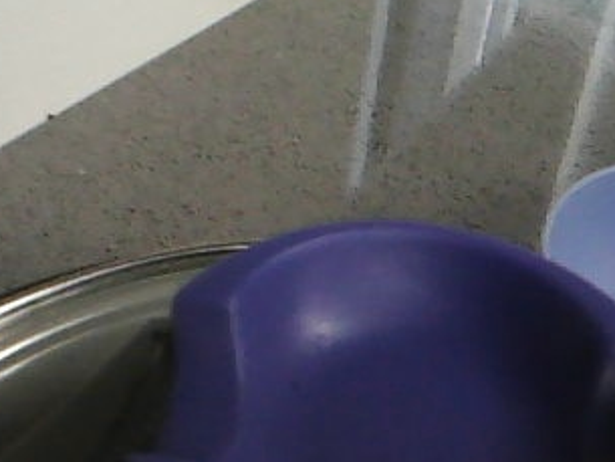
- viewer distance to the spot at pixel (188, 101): 51 cm
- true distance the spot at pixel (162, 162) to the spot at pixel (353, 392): 36 cm
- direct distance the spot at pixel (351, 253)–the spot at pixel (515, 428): 3 cm
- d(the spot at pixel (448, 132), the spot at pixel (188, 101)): 13 cm
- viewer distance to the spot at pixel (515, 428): 11 cm
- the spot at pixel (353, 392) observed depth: 12 cm
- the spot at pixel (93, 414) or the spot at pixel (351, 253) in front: the spot at pixel (93, 414)
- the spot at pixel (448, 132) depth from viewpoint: 52 cm
